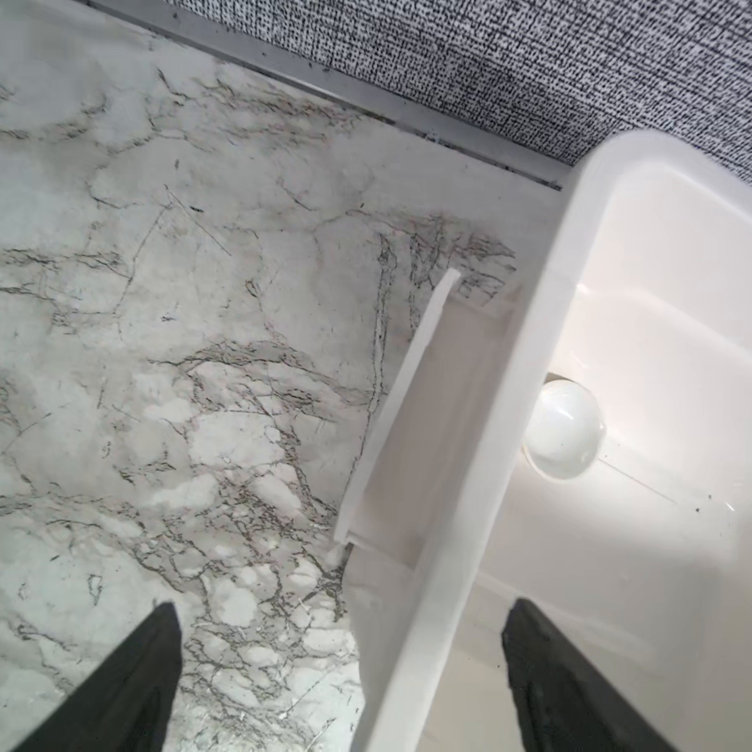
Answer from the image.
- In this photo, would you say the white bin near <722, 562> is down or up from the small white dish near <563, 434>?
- down
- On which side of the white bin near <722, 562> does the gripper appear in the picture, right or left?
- left
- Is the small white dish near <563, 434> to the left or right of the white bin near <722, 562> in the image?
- left
